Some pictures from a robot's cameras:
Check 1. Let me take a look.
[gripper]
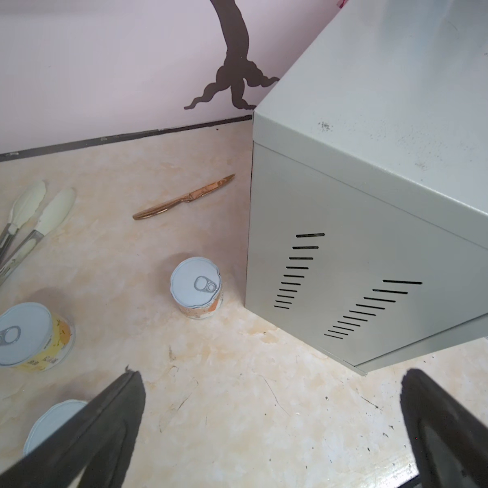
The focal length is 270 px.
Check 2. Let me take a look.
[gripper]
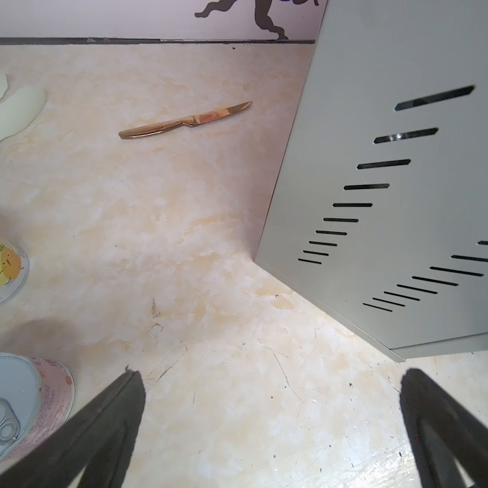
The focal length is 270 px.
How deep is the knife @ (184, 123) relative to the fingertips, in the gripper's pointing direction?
15.5 inches
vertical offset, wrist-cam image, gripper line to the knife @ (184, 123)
1.5 inches up
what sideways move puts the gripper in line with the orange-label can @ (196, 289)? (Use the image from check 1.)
4.0 inches to the left
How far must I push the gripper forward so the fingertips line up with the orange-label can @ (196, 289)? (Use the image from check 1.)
10.3 inches
